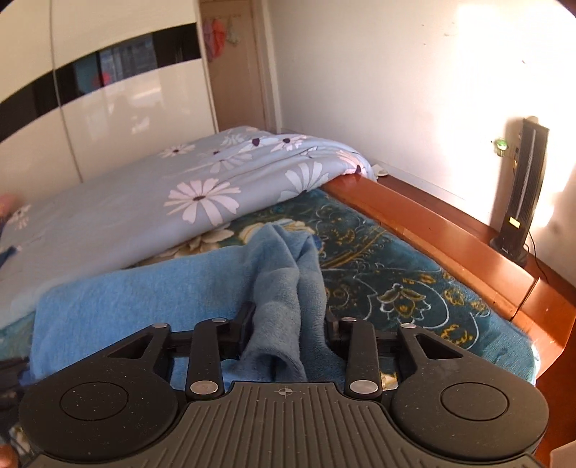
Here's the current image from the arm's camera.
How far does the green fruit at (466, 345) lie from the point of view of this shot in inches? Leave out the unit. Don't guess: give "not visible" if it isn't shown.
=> not visible
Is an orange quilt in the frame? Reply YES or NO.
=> NO
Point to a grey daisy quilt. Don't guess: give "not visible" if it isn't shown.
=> (143, 202)
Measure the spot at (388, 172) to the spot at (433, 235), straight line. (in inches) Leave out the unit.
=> 62.4
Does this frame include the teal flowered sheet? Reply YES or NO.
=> YES
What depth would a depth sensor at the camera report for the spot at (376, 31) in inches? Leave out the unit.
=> 52.7
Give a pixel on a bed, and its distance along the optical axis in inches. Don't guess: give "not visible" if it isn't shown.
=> (450, 230), 18.5 inches
